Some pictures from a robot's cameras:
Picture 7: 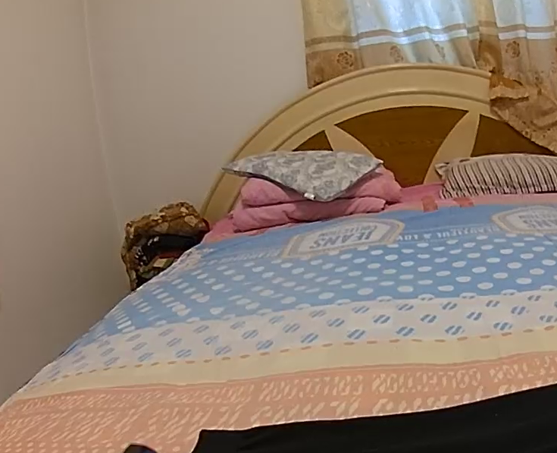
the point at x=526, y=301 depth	663 millimeters.
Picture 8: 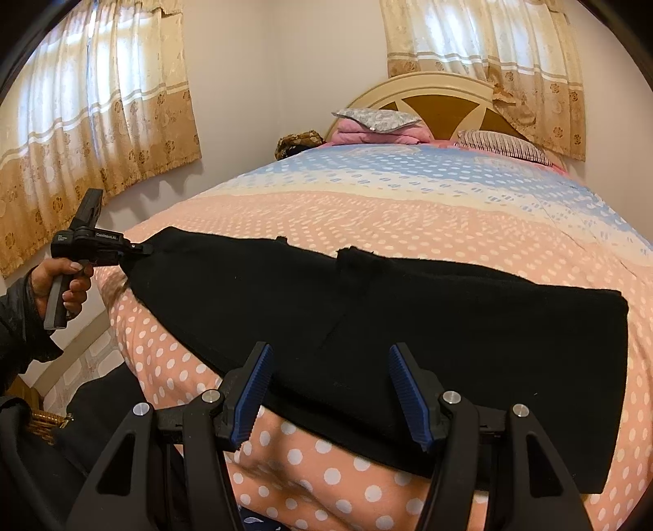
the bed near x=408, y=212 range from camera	359 millimeters.
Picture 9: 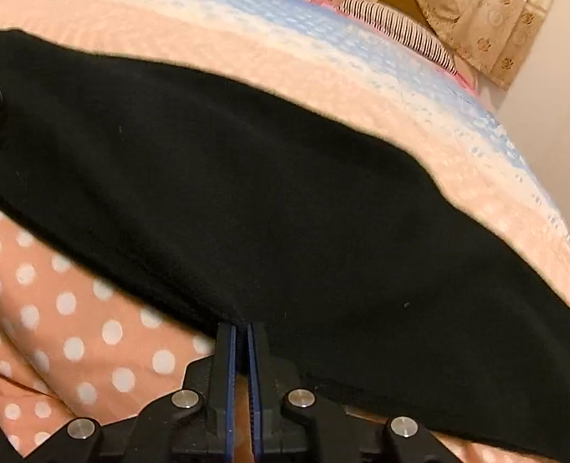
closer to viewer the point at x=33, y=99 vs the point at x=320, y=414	The point at x=320, y=414.
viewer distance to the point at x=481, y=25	1327 millimeters.
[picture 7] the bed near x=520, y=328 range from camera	583 millimeters.
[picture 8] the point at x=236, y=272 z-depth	248 millimeters.
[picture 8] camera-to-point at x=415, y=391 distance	80 millimeters.
